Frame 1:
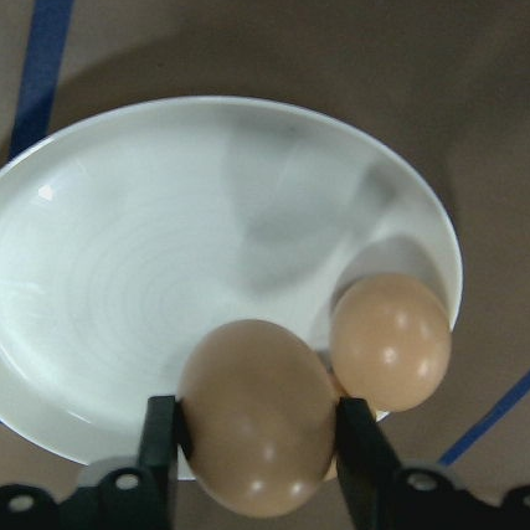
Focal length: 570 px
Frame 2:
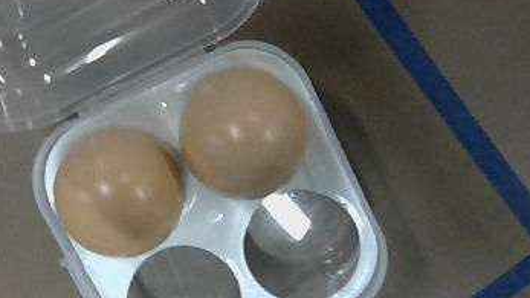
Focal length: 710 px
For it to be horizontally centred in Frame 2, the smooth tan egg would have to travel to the right.
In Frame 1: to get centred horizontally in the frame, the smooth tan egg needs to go left.
